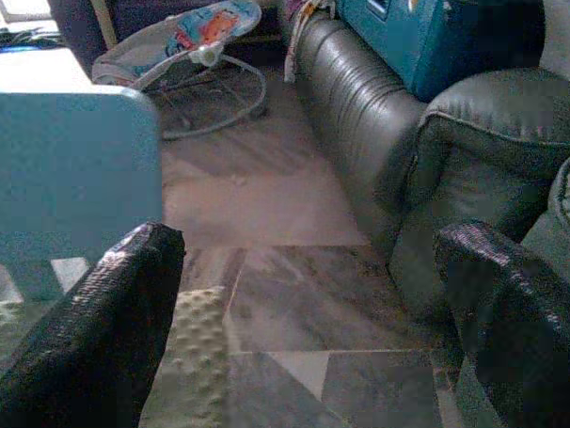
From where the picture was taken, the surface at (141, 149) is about 0.39 metres away.
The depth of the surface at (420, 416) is 0.77 metres.
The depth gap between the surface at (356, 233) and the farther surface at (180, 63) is 0.23 metres.
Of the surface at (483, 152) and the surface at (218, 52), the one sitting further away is the surface at (218, 52).
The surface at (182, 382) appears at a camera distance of 0.40 metres.
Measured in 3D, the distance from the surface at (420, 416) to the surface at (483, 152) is 0.55 metres.
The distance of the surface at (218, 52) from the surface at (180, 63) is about 0.14 metres.
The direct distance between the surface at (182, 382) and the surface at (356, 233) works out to 0.79 metres.
